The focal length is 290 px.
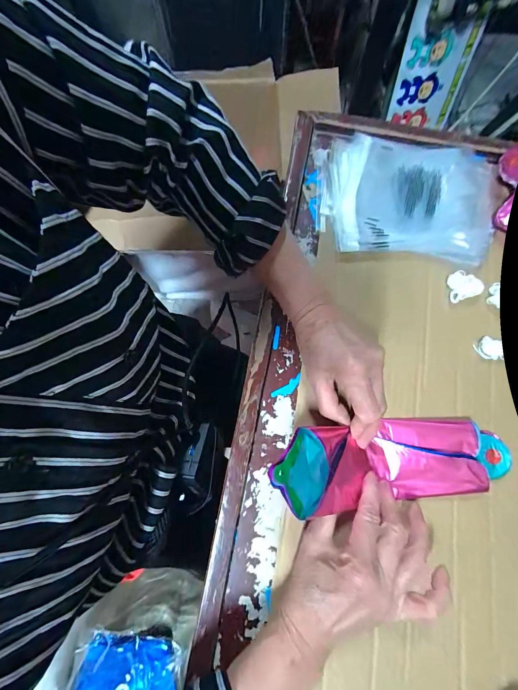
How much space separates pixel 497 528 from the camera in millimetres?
326

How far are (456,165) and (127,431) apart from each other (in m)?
0.502

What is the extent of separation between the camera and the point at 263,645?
24.1 centimetres

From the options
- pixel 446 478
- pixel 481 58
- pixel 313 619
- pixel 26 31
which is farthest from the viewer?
pixel 481 58

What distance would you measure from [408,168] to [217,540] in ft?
1.641

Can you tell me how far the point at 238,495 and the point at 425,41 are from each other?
110.8cm

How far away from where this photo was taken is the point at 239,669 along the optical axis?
234mm

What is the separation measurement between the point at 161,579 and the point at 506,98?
188.7 centimetres

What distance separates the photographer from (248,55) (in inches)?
31.38

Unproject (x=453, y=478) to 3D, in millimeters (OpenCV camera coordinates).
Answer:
(203, 139, 305)

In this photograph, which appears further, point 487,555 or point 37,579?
point 487,555

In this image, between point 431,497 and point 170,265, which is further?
point 170,265

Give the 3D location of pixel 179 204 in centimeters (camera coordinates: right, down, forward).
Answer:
(-7.8, -13.8, 28.7)

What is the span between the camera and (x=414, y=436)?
32.0 cm

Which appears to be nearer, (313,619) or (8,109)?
(8,109)

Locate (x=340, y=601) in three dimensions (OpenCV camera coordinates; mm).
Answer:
(65, 206, 235)

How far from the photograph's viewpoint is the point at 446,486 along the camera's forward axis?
307 millimetres

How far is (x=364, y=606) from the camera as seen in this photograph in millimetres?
232

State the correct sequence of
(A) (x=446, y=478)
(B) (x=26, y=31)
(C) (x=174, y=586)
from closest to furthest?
(B) (x=26, y=31) → (A) (x=446, y=478) → (C) (x=174, y=586)

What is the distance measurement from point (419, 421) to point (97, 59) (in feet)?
1.351

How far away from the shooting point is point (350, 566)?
238mm

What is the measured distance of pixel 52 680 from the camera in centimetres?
59.8

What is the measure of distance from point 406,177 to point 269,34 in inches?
26.67
